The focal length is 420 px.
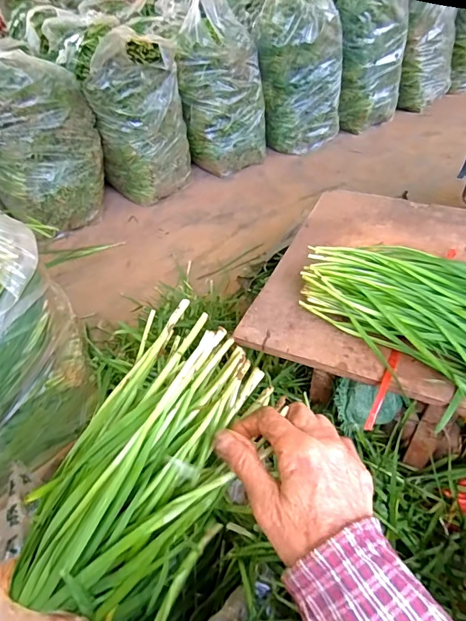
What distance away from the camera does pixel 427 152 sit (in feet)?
5.445

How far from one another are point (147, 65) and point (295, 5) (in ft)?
1.847

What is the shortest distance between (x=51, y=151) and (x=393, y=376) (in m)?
1.169

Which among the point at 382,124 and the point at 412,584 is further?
the point at 382,124

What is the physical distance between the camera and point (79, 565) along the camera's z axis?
0.305 metres

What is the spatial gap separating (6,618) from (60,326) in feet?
1.494

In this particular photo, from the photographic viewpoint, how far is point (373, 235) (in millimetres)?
690

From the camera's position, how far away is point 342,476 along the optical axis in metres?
0.276

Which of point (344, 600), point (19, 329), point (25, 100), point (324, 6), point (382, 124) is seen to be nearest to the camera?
point (344, 600)

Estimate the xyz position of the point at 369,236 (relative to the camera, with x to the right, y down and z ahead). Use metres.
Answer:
(0.225, -0.123, 0.689)

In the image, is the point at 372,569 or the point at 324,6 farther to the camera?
the point at 324,6

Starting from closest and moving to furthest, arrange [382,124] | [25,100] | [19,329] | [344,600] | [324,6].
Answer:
1. [344,600]
2. [19,329]
3. [25,100]
4. [324,6]
5. [382,124]

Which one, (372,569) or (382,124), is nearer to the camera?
(372,569)

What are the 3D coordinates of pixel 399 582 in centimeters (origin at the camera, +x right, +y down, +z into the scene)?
(8.8, 14.3, 22.8)

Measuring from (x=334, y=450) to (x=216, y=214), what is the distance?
4.012 feet

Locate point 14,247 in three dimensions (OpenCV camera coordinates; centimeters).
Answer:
(-28.9, -8.4, 56.3)

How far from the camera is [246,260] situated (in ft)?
4.089

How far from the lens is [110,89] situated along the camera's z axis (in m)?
1.216

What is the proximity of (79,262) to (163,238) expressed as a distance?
267mm

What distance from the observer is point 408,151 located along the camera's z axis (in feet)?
5.488

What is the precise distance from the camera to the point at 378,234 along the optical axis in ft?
2.273

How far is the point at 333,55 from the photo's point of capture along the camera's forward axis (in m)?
1.501
